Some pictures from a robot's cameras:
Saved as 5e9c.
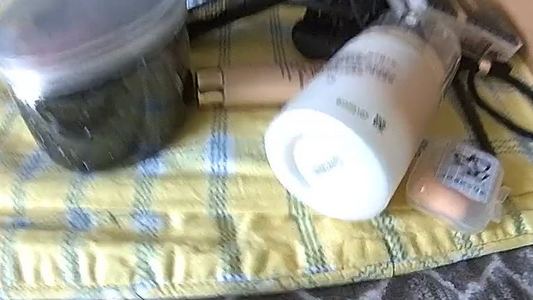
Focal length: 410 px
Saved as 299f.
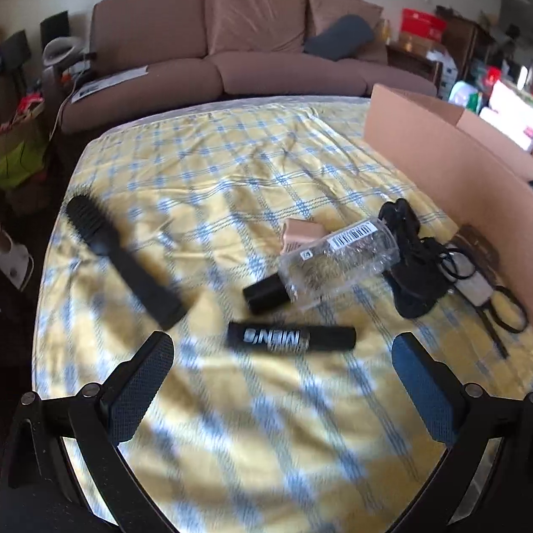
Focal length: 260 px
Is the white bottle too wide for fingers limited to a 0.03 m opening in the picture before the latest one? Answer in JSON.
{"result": true}
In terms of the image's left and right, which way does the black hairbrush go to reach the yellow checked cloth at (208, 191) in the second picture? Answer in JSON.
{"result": "right"}
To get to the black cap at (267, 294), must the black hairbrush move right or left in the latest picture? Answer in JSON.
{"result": "right"}
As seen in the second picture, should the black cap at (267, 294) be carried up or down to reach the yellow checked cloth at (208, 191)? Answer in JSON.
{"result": "up"}
